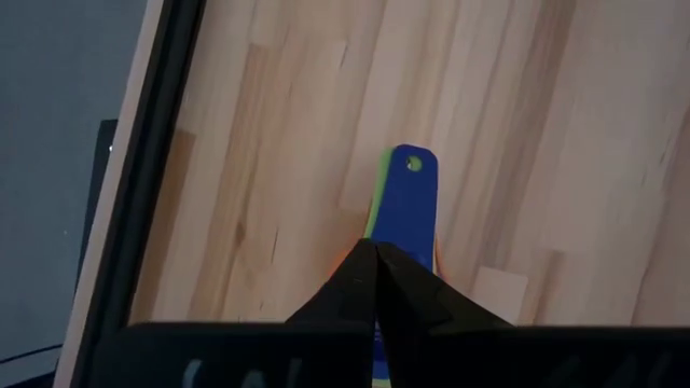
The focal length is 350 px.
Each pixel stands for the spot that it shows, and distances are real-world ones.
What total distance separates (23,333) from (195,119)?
4.166 ft

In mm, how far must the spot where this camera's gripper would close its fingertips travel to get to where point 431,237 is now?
96

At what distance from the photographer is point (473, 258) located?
0.27 m

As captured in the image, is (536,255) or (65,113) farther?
(65,113)

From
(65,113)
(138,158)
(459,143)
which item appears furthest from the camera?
(65,113)

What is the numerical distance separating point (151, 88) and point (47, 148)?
110.7 centimetres

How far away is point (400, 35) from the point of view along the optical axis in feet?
0.87

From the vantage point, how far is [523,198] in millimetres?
273

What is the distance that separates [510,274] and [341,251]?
0.443 feet

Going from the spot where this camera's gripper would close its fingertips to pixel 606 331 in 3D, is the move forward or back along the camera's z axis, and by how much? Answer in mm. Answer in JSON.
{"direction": "back", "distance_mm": 74}

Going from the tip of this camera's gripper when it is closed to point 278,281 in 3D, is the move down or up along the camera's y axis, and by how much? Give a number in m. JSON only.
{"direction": "down", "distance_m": 0.045}

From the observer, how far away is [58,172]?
3.410 feet

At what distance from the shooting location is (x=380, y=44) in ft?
0.87

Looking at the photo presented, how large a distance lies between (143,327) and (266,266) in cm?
23.7

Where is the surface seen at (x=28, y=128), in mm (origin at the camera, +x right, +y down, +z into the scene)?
(-953, -204, 1031)

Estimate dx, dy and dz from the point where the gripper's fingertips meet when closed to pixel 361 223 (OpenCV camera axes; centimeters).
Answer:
(0.1, 0.1, 15.8)

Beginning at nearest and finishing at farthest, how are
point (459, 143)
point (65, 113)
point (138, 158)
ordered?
1. point (138, 158)
2. point (459, 143)
3. point (65, 113)

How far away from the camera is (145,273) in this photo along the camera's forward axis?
26.0cm

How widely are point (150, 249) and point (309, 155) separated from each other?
0.14 m

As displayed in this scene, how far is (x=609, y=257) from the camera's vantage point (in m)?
0.28

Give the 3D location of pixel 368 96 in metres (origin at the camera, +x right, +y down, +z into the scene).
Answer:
(0.016, -0.077, 0.265)

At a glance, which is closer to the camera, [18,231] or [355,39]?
[355,39]

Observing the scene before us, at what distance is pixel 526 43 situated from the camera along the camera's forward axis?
27.0 centimetres

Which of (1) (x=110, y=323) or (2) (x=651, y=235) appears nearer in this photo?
(1) (x=110, y=323)

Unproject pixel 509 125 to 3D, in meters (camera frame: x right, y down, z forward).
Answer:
(0.126, -0.056, 0.271)

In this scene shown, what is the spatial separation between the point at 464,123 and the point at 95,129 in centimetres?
115.6

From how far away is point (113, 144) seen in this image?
254 mm
